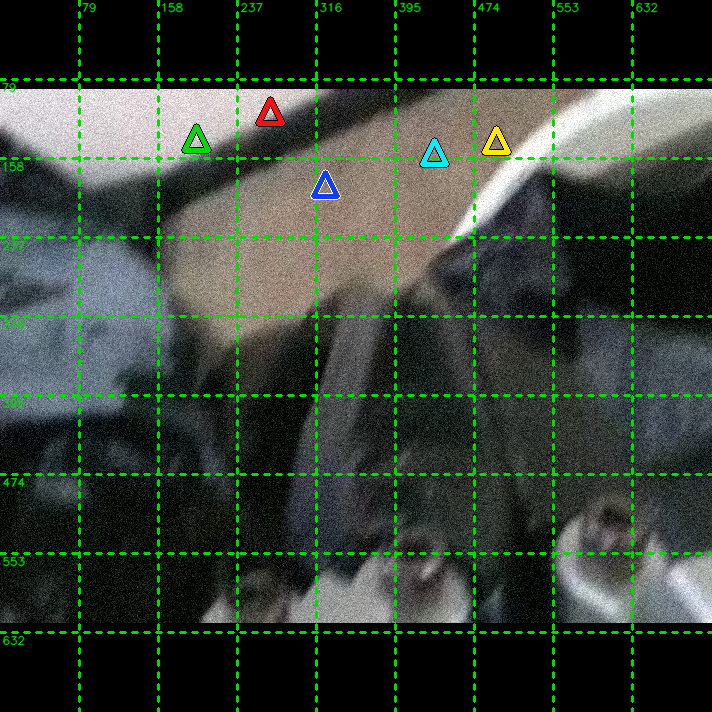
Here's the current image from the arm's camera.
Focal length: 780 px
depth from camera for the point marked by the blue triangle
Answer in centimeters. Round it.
86

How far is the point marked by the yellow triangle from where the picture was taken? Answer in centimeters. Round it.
74

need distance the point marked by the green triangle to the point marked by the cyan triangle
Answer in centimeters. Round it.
29

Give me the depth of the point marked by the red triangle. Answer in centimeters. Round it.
85

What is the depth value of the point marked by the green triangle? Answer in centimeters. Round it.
90

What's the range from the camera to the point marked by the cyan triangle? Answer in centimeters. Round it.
78

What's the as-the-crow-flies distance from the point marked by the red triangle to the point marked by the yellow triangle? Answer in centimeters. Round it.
26

